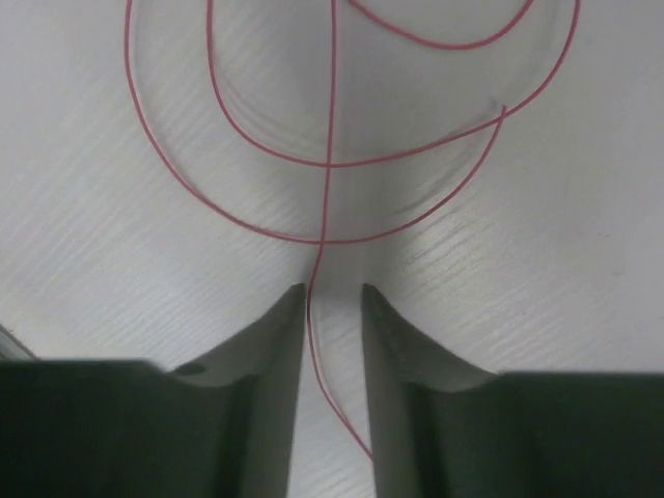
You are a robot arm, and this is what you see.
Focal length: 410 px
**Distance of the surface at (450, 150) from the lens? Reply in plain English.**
I'd say 132 mm.

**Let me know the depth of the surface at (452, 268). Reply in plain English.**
It's roughly 144 mm from the lens.

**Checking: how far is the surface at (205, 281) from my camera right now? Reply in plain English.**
152 mm from the camera.

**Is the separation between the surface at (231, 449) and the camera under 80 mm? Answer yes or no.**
yes

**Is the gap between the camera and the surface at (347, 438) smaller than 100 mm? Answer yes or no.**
no

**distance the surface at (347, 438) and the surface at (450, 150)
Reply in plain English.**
Just about 123 mm.

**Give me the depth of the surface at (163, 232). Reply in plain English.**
That's 147 mm.

